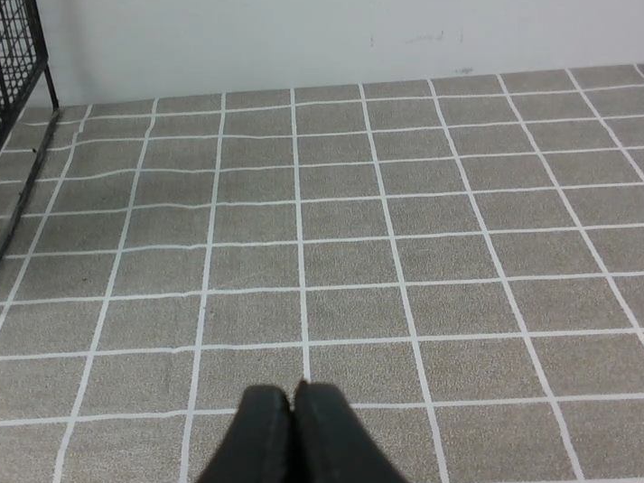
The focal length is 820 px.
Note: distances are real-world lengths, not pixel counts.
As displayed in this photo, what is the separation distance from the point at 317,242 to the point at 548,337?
12.6 cm

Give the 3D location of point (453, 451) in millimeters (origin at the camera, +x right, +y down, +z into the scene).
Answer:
(50, 80, 319)

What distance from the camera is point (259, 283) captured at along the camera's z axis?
40.5cm

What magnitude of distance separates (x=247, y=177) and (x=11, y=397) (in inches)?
7.88

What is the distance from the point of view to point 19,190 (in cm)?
48.2

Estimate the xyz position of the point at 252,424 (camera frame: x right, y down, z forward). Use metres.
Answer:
(-0.009, 0.022, 0.100)

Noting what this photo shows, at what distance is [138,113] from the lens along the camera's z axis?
562 mm

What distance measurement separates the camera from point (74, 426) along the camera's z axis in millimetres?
329

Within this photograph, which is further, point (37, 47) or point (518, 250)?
point (37, 47)

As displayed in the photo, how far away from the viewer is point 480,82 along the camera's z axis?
0.587m

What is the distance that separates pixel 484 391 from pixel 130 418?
5.75 inches

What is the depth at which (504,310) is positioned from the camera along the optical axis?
1.266ft

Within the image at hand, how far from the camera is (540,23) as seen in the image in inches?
22.66

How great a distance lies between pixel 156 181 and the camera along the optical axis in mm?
487

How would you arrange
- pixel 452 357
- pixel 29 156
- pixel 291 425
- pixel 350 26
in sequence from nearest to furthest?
pixel 291 425, pixel 452 357, pixel 29 156, pixel 350 26

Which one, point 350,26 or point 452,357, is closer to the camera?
point 452,357

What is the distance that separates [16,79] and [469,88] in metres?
0.303

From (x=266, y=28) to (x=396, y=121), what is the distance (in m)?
0.113

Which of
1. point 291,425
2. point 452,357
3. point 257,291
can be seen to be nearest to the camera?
point 291,425

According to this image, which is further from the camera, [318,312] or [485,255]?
[485,255]

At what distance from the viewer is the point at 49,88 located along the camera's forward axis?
0.569 m

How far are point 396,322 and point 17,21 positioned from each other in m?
0.325

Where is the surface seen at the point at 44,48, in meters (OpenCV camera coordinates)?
(-0.187, -0.130, 0.540)
